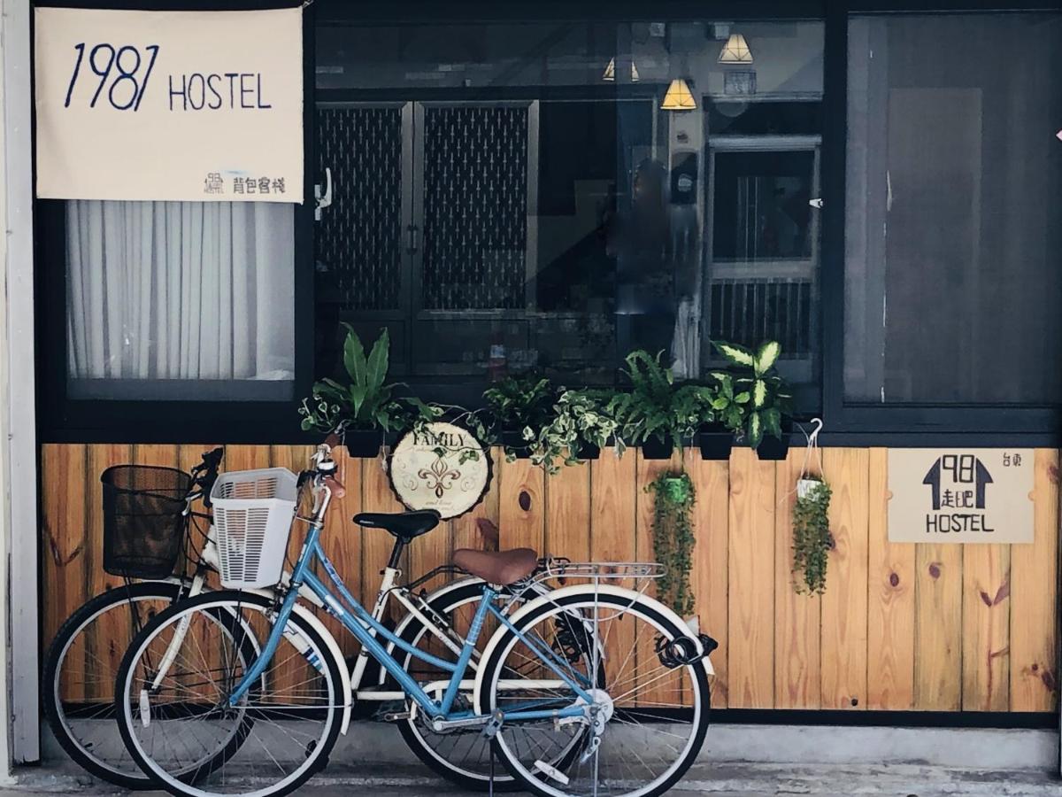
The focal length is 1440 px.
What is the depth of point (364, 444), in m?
5.715
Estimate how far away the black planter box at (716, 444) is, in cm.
568.4
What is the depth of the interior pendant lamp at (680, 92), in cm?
582.8
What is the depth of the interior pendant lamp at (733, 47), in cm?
580.1
